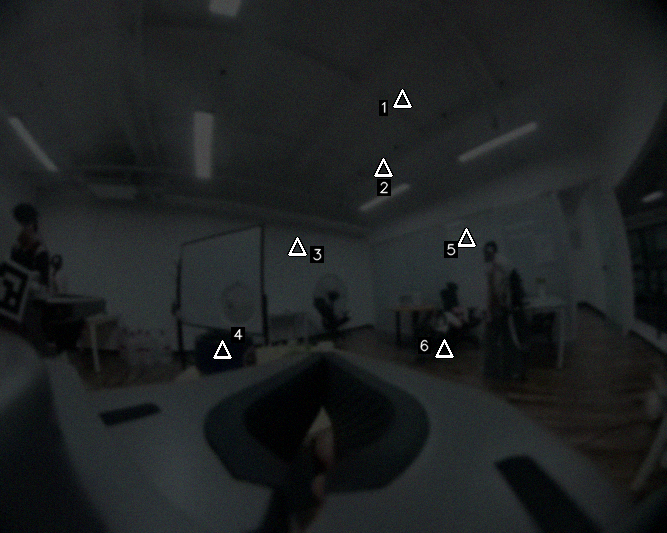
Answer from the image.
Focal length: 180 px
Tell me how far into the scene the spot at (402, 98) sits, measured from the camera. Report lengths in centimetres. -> 207 cm, roughly.
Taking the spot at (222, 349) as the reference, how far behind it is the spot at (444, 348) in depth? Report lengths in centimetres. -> 186 cm, approximately.
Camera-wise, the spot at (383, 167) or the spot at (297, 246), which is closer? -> The spot at (383, 167) is nearer.
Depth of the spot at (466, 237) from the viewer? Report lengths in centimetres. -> It's roughly 312 cm from the lens.
